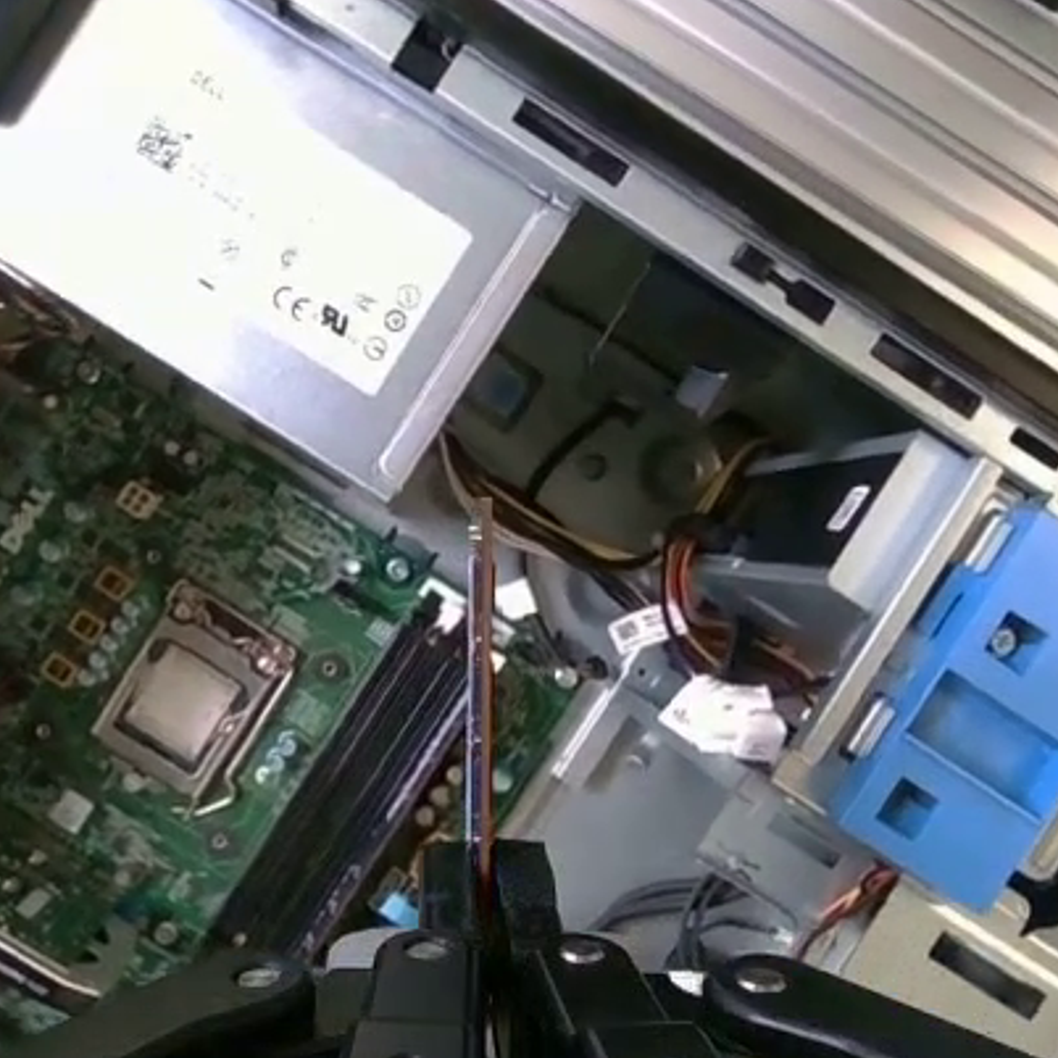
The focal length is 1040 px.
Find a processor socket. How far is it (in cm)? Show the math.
Location: (182, 714)
Edges: (153, 775), (243, 617)
Apparent span = sqrt((243 - 153)**2 + (775 - 617)**2) = 182 px
Physical span ~ 6.5 cm
Distance = focal length * physical span / apparent span = 1040 * 6.5 / 182 = 37.1 cm
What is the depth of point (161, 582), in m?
0.375
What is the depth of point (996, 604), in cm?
22.3
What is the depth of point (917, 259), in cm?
37.9
